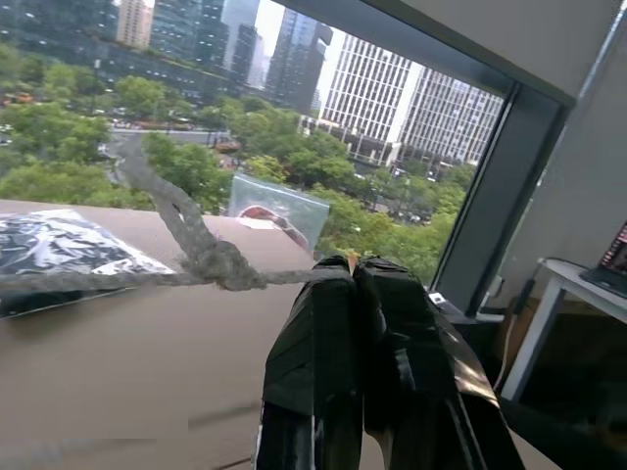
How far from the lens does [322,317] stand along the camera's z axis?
0.223 feet

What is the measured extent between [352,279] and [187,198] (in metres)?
0.04

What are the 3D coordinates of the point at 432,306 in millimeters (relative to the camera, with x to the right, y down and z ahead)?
(23, 13, 72)

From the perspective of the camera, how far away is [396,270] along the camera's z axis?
8.2 centimetres

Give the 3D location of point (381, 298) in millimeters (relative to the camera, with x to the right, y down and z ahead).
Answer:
(14, 11, 71)

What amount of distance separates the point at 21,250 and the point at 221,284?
39.0cm

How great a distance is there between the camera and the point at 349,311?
2.81 inches

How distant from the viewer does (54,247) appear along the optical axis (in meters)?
0.40

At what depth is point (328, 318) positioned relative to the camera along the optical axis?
0.222 ft

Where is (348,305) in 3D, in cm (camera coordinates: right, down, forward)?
(0.8, 1.3, 7.3)

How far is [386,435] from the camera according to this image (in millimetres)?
63

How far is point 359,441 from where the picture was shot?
6.0 cm

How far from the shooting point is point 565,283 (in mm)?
1210

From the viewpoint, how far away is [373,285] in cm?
7.5
